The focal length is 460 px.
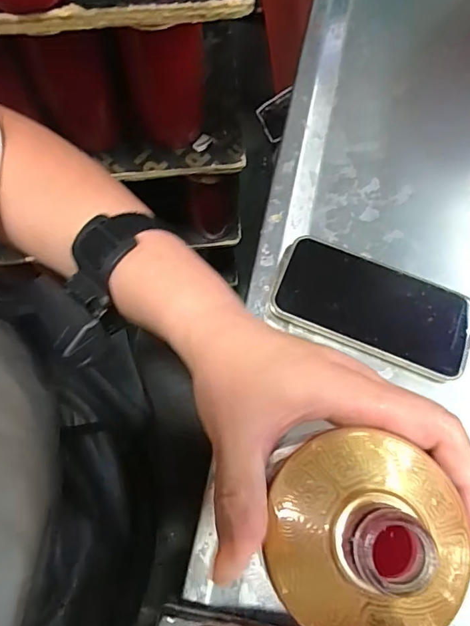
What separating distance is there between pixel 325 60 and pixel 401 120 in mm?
93

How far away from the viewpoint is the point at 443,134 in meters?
0.44

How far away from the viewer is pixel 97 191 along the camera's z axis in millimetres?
290

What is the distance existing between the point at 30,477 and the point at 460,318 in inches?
12.67

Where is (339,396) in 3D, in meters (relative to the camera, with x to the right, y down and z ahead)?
(0.044, 0.035, 0.192)

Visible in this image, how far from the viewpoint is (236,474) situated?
178 mm

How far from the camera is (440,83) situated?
0.46 meters

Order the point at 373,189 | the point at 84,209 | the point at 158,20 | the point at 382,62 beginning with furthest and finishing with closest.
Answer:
1. the point at 382,62
2. the point at 373,189
3. the point at 158,20
4. the point at 84,209

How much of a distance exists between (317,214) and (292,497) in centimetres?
28.6

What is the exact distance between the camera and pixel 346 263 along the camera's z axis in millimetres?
380

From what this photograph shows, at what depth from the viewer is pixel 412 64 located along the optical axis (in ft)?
1.51

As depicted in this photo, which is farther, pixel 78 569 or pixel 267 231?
pixel 267 231

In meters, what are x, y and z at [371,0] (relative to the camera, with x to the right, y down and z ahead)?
(0.141, -0.323, 0.484)

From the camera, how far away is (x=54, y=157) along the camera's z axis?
30.0 centimetres

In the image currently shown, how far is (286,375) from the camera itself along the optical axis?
19.9 cm

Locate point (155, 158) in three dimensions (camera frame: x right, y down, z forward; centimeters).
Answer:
(-9.8, -19.0, 56.7)

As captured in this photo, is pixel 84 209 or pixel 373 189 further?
pixel 373 189

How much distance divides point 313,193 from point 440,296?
0.14m

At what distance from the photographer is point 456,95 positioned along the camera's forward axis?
1.491ft

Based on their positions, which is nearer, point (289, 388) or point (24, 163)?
point (289, 388)

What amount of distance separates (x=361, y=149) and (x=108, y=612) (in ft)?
1.52

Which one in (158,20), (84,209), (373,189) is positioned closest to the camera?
(84,209)

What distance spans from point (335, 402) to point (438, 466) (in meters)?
0.05
